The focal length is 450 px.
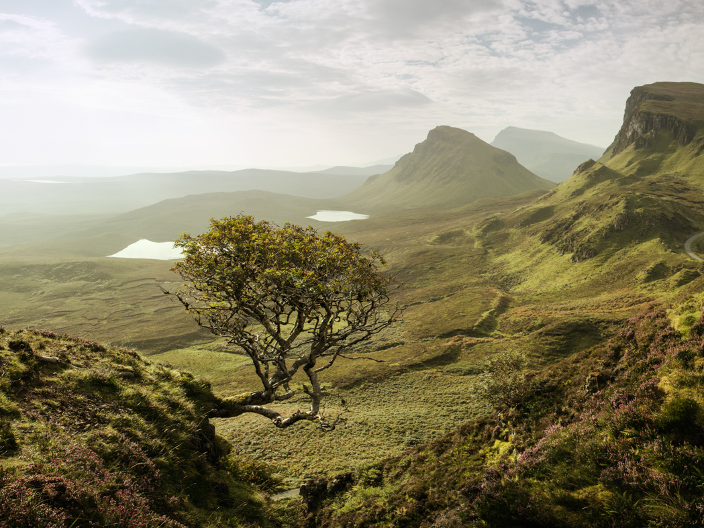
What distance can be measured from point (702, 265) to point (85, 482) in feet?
277

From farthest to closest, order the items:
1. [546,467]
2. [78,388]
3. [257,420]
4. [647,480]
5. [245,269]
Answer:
[257,420], [245,269], [78,388], [546,467], [647,480]

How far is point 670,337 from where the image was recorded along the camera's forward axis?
1485 centimetres

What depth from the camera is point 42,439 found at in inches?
469

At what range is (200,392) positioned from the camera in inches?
766

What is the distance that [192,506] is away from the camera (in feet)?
43.9

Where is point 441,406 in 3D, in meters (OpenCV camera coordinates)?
(8.24, 12.48, 38.04)

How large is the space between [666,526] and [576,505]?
197 centimetres

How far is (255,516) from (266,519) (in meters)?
0.58

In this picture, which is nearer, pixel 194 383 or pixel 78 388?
pixel 78 388

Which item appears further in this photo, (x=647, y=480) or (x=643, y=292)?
(x=643, y=292)

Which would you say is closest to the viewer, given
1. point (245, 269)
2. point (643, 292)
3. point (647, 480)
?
point (647, 480)

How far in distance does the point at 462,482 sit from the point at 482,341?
150 ft

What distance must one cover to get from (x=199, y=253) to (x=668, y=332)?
1865 centimetres

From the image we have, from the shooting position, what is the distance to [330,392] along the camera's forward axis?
46766 millimetres

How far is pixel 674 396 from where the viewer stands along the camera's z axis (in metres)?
10.8

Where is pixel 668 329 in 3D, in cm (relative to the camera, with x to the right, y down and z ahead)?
(1227, 256, 1556)

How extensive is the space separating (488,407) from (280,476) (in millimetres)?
19070

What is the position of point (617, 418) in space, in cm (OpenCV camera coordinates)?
(740, 429, 1131)

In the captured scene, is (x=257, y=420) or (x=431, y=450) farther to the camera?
(x=257, y=420)

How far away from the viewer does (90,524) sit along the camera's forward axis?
30.0 ft

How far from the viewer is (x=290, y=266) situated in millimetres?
18720

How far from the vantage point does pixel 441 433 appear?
31020mm
